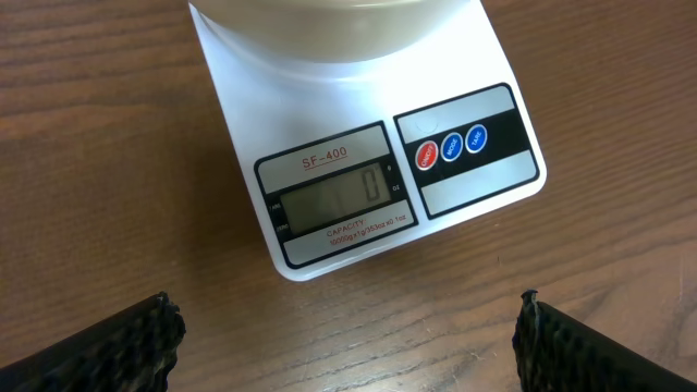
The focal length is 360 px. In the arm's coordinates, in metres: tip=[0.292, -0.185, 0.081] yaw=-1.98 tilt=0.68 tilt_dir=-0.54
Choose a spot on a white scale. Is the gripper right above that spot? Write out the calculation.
White scale: at (386, 143)
Where the gripper would land: (330, 298)
Gap right in the picture ≈ 0.024 m
Gap up in the picture ≈ 0.077 m
Picture right, in the arm's axes = (cos(yaw), sin(yaw)) = (cos(-1.98), sin(-1.98)) = (-0.398, -0.917)
Picture up, in the arm's axes = (-sin(yaw), cos(yaw)) = (0.917, -0.398)
Move = gap right * picture right + gap up * picture up = 0.024 * (-0.398, -0.917) + 0.077 * (0.917, -0.398) = (0.061, -0.053) m
Goal = tip + move = (0.292, -0.185) + (0.061, -0.053) = (0.353, -0.238) m
Length of the move = sqrt(0.061^2 + (-0.053)^2) = 0.081 m
Lined up (within 0.02 m)? 0.081 >= 0.02, so no
